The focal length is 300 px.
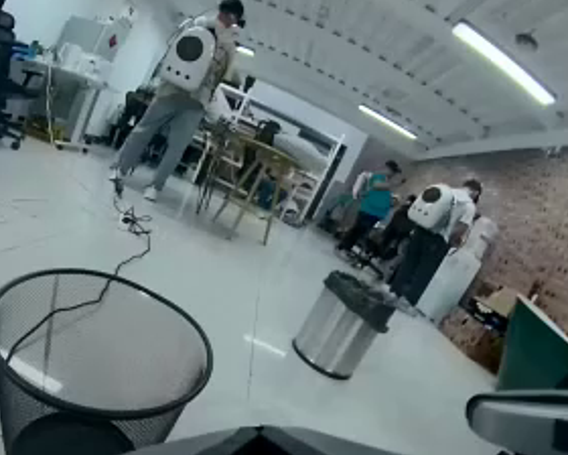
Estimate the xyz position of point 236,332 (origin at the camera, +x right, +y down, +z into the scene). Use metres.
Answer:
(-0.152, 0.332, 0.928)

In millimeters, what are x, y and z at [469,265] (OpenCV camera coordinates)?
(1997, 345, 3029)

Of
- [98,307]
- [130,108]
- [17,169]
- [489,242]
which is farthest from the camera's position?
[130,108]

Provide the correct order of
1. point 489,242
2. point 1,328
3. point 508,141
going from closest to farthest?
point 1,328 < point 489,242 < point 508,141

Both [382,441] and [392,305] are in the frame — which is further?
[392,305]

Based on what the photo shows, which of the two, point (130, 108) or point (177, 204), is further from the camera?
point (130, 108)

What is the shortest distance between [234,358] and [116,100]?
17.172ft

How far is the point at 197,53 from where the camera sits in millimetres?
1904

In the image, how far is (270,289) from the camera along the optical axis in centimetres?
151.4

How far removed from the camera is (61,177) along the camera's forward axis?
1.70 metres

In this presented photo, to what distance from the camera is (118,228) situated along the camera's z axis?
52.26 inches

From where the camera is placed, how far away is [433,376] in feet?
4.64

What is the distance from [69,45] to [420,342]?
4.03m

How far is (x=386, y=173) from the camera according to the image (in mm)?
4480

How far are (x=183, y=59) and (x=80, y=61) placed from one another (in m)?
1.50

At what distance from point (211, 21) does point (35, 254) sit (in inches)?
81.44

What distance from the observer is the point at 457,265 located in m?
3.06

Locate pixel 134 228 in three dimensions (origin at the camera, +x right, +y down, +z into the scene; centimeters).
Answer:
(-72.3, -1.2, 140.7)

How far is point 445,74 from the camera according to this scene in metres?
3.89

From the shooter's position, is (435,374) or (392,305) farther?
(435,374)

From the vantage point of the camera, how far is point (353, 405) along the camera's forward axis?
821 mm

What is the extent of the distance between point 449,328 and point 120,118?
5527 millimetres

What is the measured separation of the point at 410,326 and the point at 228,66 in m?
2.49
